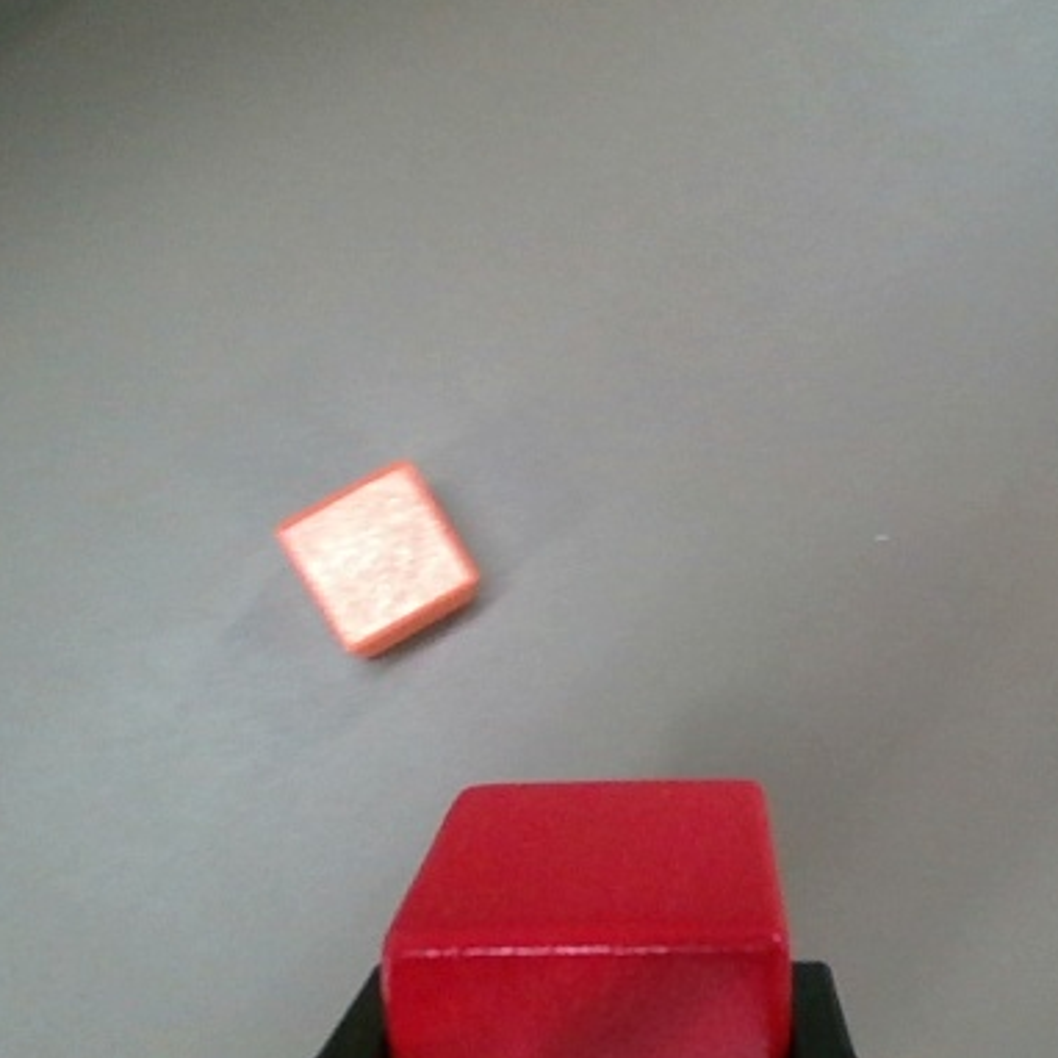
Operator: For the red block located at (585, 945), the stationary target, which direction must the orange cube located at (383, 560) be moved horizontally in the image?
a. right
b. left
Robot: a. right
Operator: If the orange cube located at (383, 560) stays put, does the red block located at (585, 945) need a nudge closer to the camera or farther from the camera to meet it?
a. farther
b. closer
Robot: a. farther
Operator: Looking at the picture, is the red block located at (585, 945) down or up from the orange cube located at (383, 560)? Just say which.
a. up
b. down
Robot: b. down
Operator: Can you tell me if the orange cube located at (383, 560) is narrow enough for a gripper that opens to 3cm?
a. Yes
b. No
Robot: b. No
